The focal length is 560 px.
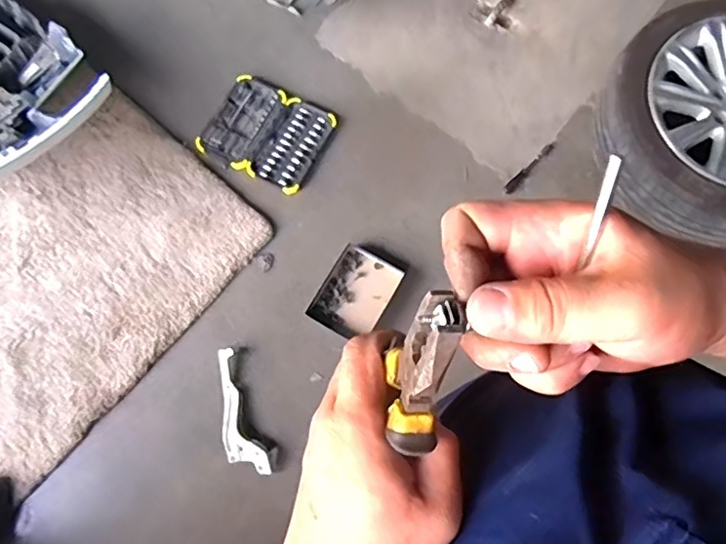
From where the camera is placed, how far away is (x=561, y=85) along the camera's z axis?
1607 mm

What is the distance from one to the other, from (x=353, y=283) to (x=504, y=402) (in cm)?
116.5

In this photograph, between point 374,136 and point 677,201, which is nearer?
point 677,201

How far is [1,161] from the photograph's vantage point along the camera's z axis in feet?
3.681

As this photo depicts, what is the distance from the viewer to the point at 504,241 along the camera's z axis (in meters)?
0.250

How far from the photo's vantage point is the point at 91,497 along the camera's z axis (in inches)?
54.75

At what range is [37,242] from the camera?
61.71 inches

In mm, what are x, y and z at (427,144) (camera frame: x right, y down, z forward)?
(185, -362, 1572)

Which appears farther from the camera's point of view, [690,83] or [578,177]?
[578,177]

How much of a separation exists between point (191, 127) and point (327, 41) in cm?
48.0

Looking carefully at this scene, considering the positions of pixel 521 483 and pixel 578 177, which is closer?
pixel 521 483

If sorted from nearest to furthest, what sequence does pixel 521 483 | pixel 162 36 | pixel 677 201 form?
1. pixel 521 483
2. pixel 677 201
3. pixel 162 36

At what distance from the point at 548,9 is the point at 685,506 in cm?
179.3

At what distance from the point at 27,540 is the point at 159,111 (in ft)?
3.759

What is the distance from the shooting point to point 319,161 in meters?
1.572

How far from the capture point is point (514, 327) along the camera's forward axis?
0.735ft

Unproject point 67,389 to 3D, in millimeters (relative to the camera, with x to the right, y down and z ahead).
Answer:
(-742, 297, 1453)

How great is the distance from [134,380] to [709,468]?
4.702 ft

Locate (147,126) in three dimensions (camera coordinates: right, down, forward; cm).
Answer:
(-61.1, -41.6, 162.6)

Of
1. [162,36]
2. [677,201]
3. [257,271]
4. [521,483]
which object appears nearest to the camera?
[521,483]

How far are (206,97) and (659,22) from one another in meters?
1.240

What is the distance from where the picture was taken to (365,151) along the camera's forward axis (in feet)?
5.142

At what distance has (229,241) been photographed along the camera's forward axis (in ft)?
4.936
